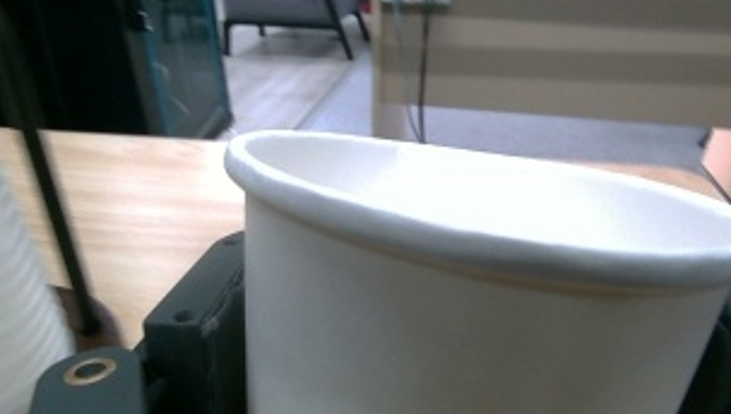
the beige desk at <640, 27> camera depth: 4.0 feet
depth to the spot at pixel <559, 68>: 4.3 feet
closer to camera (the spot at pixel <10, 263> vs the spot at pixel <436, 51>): the spot at pixel <10, 263>
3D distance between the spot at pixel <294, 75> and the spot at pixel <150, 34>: 4.6 feet
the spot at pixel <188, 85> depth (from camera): 5.8 feet
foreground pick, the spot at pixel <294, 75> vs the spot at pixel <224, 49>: the spot at pixel <294, 75>
